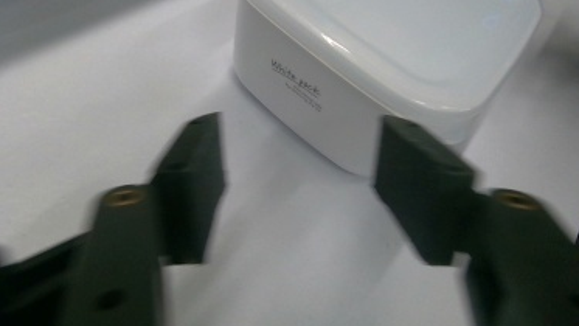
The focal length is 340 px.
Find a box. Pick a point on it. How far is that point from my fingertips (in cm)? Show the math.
Where the fingertips would meet: pixel (308, 155), depth ~ 11.2 cm
Box: pixel (382, 48), depth ~ 12.0 cm
Ahead = object depth - fingertip depth = 12.0 - 11.2 = 0.8 cm
Right of the fingertips ~ 2.7 cm
Down from the fingertips ~ -3.8 cm
Straight-line distance = sqrt(ahead**2 + right**2 + down**2) = sqrt(0.8**2 + 2.7**2 + (-3.8)**2) = 4.7 cm
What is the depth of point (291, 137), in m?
0.170
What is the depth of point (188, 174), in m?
0.076
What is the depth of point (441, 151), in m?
0.083
